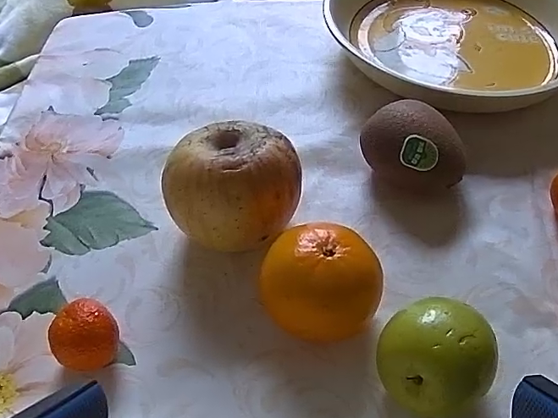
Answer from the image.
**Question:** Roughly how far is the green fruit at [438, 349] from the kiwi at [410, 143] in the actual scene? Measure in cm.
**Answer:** Looks like 13.2 centimeters.

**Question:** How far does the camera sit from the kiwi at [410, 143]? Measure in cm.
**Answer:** Estimated at 33.9 centimeters.

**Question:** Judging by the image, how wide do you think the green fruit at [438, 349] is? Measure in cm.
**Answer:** Approximately 5.1 centimeters.

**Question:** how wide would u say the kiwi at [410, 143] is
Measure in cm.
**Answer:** Close to 5.8 centimeters.

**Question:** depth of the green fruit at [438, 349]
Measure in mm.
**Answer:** Somewhere near 250 millimeters.

